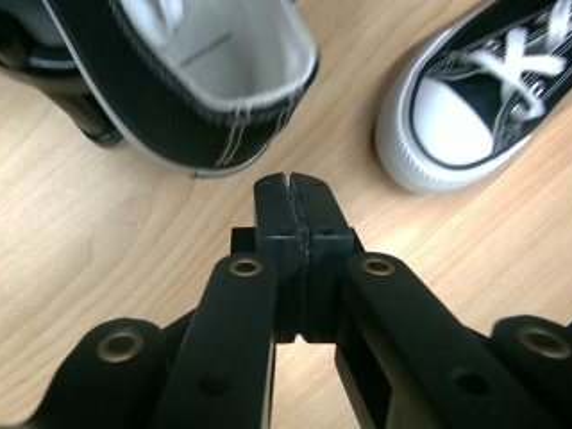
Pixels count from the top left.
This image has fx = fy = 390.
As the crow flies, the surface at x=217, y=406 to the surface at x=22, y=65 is 16.8 centimetres.
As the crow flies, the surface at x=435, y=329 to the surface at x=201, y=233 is 21.3 centimetres.
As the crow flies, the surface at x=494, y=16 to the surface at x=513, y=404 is 27.8 centimetres.
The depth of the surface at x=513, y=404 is 4.9 centimetres.
